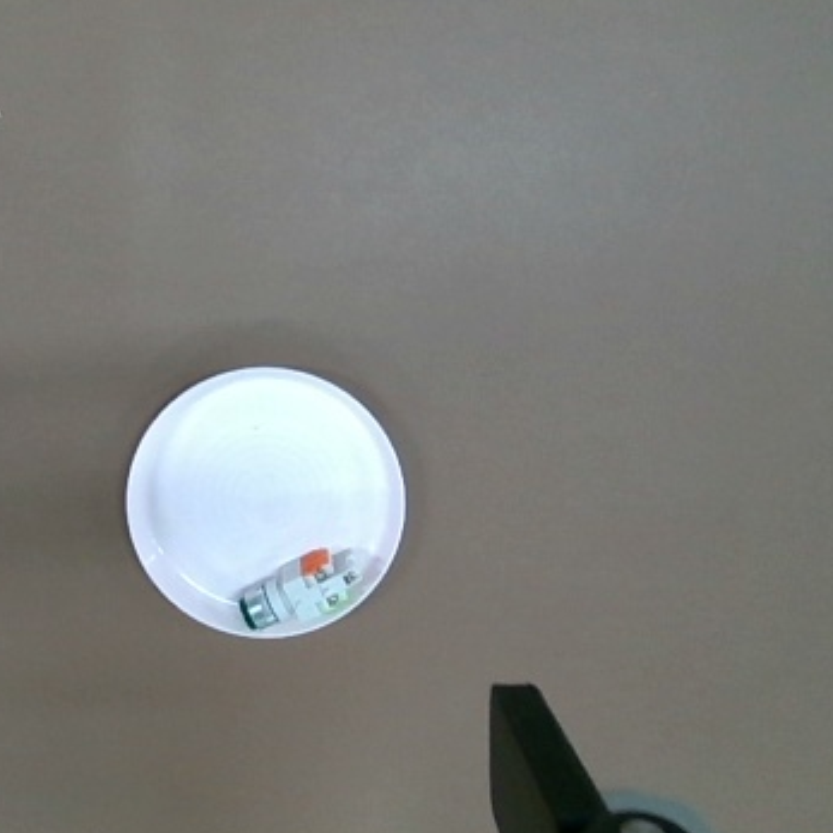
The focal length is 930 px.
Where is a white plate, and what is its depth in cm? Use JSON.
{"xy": [265, 464], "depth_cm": 62.8}
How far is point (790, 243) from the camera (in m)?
0.607
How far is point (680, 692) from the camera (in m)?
0.647
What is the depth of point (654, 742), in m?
0.652
